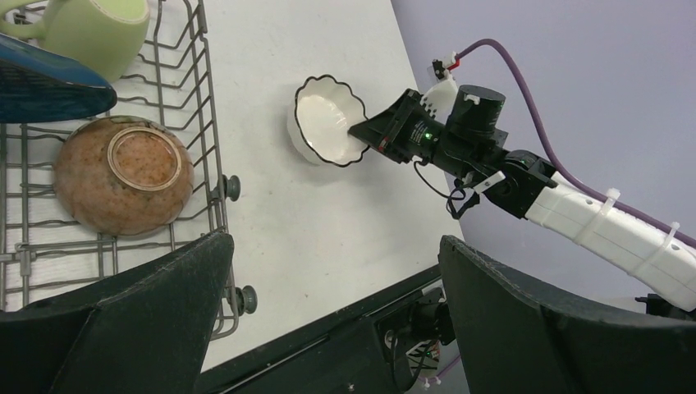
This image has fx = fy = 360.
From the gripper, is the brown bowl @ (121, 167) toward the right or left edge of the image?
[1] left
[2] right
1
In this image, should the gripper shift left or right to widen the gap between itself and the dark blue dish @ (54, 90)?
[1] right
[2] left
1
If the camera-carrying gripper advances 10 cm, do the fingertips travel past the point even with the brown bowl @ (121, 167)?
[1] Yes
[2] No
2
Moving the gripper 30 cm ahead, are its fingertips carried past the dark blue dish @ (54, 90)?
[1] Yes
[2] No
1
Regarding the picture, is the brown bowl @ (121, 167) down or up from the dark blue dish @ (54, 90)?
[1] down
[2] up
1
